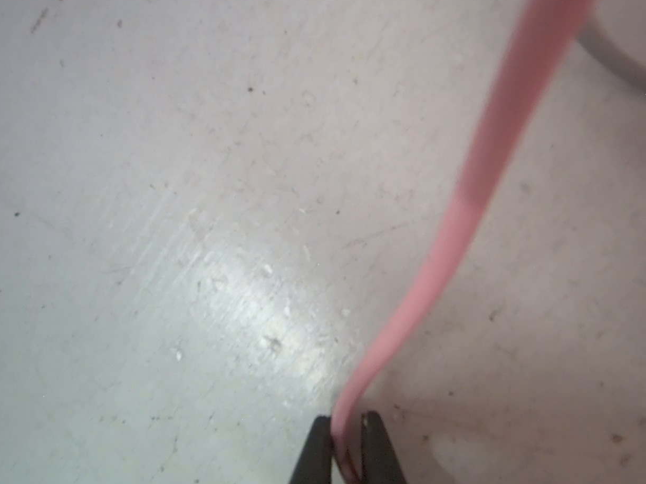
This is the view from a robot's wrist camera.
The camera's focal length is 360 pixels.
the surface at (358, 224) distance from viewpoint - 9.6 centimetres
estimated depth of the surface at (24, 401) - 13.6 centimetres
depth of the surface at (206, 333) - 11.2 centimetres
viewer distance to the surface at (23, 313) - 13.4 centimetres
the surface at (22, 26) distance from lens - 12.8 centimetres
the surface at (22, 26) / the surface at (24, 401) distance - 12.3 centimetres
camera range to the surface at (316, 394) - 10.3 centimetres
